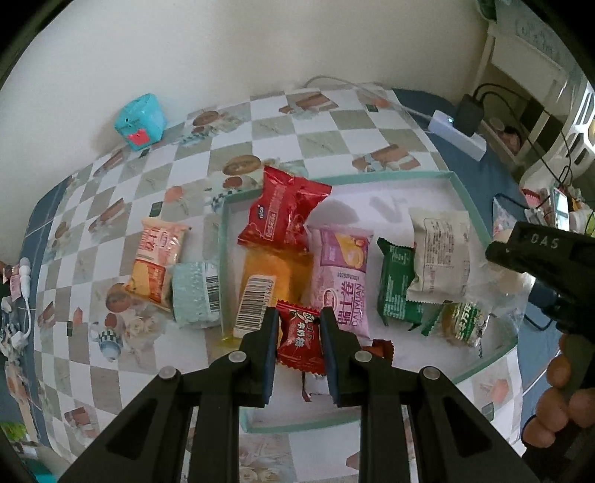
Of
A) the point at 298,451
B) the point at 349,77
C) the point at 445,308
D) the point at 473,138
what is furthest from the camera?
the point at 349,77

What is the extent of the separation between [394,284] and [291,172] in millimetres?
185

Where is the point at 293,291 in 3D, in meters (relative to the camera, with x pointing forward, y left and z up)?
(0.183, 0.003, -0.029)

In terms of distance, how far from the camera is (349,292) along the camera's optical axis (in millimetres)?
175

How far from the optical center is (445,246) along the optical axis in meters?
0.165

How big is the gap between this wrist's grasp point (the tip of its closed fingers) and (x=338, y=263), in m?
0.067

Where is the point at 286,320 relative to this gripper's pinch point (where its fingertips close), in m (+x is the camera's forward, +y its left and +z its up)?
(-0.017, 0.005, 0.002)

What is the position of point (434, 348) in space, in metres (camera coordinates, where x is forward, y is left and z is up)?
(0.183, -0.137, -0.093)

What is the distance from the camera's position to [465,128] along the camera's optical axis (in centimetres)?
26.4

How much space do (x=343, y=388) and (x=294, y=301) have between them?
118 mm

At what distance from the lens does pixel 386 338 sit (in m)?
0.192

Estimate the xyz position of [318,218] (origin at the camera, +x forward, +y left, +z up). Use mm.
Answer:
(245, -24, 40)

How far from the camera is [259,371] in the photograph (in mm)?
74

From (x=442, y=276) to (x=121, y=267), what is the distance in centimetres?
36.4

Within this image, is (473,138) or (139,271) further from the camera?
(473,138)

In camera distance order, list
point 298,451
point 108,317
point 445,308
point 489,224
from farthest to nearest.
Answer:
point 489,224 > point 108,317 > point 445,308 > point 298,451

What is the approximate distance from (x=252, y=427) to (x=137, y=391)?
0.143 m

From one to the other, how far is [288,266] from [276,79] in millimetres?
388

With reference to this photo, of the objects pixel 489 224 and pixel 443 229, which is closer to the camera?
pixel 443 229

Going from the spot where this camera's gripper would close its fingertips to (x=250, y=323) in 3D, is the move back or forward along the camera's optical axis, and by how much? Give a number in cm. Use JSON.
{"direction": "forward", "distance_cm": 2.5}

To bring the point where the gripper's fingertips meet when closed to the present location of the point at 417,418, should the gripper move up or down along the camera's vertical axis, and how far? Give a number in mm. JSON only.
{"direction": "down", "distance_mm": 20}

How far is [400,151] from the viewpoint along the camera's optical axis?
0.286 metres

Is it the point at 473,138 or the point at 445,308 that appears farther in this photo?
the point at 473,138

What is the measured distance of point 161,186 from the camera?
28.7 centimetres

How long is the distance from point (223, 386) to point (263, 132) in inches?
13.68

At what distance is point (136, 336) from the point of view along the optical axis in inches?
8.02

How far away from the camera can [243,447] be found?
0.156m
